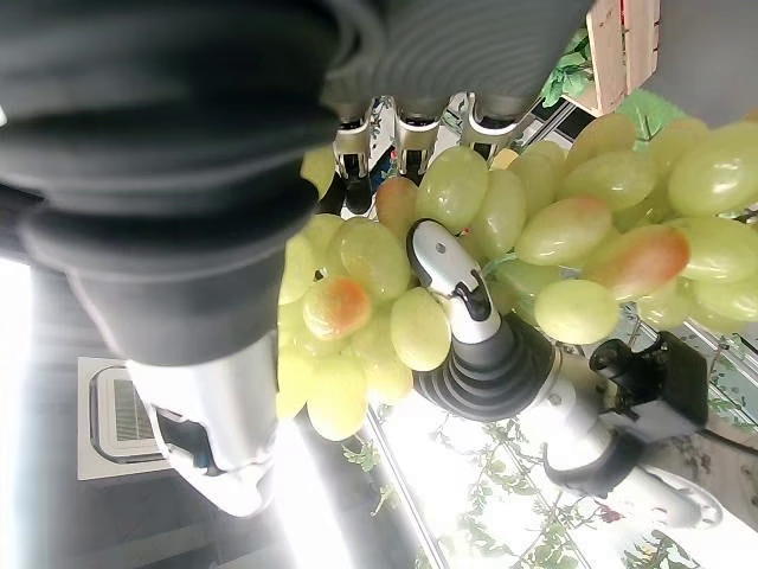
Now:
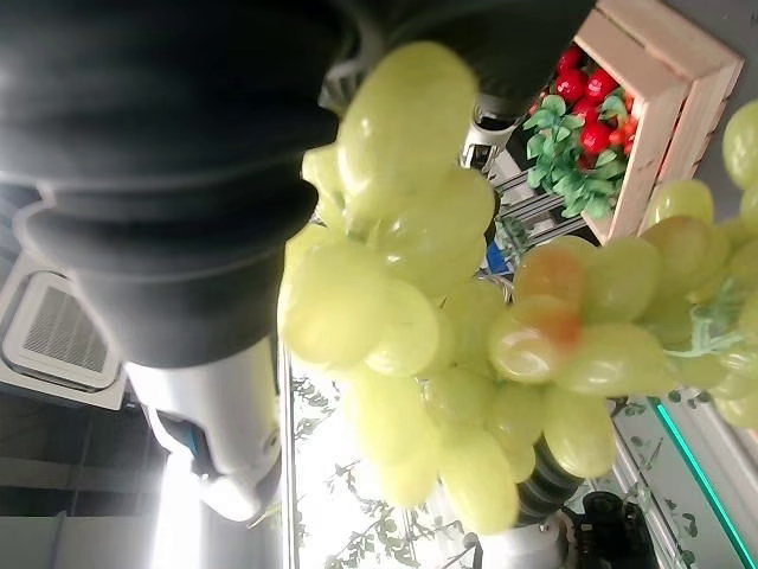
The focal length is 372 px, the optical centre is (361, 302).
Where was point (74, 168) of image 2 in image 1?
moved
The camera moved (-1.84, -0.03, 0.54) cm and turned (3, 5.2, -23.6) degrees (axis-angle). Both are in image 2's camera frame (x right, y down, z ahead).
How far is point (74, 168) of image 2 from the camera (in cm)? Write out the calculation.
Match in image 1: it moved, so can't triangulate
Estimated depth: about 8.3 cm
